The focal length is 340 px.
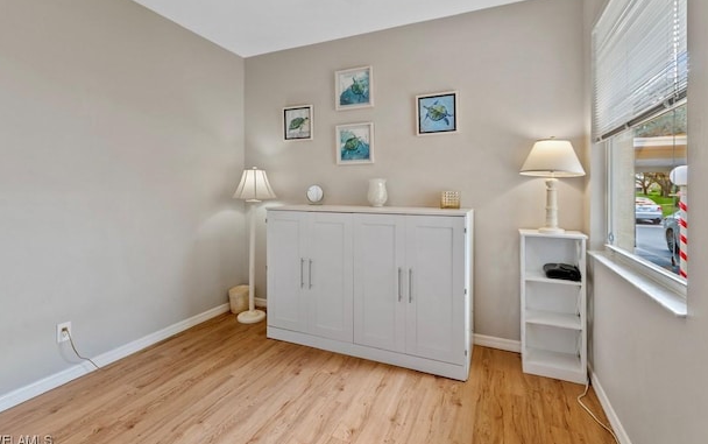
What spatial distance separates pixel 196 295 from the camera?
3.05m

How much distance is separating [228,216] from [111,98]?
1.39m

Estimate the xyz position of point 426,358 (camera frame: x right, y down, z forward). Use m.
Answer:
(0.49, 0.91, 2.26)

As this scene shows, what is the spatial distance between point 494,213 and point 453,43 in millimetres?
1363

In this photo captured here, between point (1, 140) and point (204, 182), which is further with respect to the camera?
point (204, 182)

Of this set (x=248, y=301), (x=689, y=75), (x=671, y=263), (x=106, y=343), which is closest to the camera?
(x=689, y=75)

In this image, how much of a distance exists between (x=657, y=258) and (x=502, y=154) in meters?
1.27

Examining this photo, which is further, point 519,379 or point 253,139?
point 253,139

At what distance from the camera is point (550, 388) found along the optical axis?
81.5 inches

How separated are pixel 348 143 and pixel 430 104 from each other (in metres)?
0.77

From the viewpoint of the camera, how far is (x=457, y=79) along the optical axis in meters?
2.63

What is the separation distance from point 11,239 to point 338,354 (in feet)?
6.95

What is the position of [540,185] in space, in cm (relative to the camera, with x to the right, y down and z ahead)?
(135, -26, 244)

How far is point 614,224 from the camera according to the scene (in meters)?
2.02

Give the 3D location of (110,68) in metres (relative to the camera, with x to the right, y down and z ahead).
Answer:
(-1.69, -1.07, 2.30)

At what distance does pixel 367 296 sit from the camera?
2.44 metres

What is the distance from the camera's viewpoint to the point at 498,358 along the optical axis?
2.47m

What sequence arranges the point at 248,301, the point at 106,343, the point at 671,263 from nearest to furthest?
the point at 671,263 → the point at 106,343 → the point at 248,301

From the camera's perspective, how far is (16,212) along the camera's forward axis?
187cm

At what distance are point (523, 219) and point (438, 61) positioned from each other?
4.60 ft

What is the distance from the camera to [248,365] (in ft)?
7.75

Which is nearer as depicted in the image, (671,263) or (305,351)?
(671,263)

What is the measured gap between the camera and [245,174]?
3.10 meters
